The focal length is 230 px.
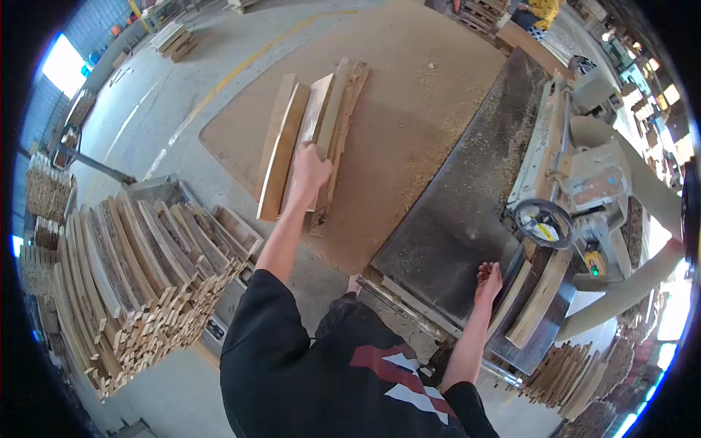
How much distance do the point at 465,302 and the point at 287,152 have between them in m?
0.70

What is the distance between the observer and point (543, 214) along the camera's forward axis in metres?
0.45

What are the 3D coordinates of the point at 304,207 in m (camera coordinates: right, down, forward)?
(-0.111, -0.012, 0.471)

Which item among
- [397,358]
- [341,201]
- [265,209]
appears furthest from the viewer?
[341,201]

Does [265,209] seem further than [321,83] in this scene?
No

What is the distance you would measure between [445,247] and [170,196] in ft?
6.19

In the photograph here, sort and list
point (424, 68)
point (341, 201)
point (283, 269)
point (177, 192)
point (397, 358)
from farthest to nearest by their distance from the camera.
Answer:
point (177, 192) > point (424, 68) > point (341, 201) > point (283, 269) > point (397, 358)

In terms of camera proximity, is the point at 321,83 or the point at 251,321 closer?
the point at 251,321

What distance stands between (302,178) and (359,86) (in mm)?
482

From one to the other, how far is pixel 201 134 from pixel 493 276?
1.12 meters

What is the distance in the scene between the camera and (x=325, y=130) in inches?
22.93

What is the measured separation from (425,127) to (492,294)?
58.5 cm

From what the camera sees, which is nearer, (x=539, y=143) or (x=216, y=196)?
(x=539, y=143)

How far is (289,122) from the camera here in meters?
0.61

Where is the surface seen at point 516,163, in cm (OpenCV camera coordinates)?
(62.0, -19.4, 69.5)

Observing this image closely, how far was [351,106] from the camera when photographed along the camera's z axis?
691 mm

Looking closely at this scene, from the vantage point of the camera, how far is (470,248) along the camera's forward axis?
634 millimetres

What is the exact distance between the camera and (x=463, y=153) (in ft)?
2.26

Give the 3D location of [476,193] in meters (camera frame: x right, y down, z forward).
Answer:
(0.393, -0.065, 0.662)

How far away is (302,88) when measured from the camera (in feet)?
2.20

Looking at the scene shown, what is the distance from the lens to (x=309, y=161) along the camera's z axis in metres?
0.49

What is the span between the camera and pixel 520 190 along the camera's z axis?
577 mm

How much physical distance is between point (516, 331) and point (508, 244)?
31.7cm
